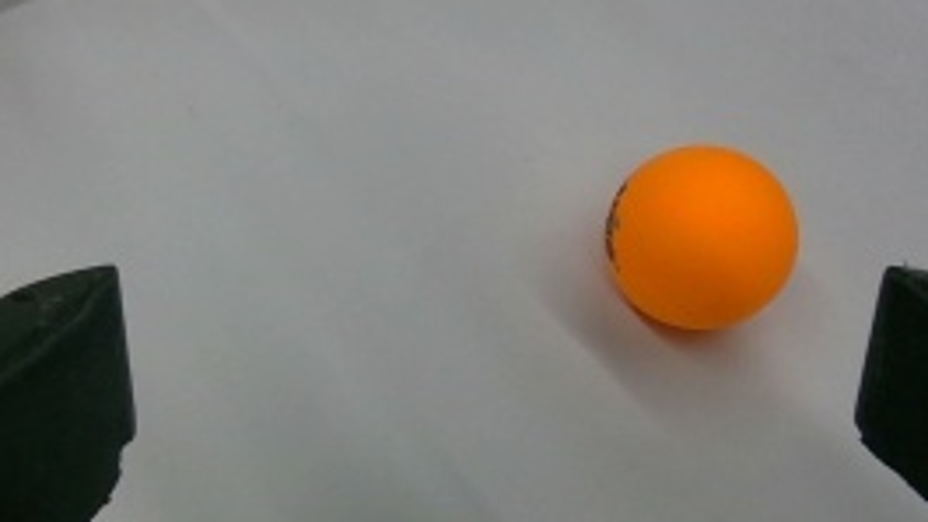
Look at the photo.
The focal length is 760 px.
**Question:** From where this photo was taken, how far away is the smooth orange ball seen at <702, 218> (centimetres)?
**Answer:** It's 15.0 cm away.

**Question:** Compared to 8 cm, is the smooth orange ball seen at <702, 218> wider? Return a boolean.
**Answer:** false

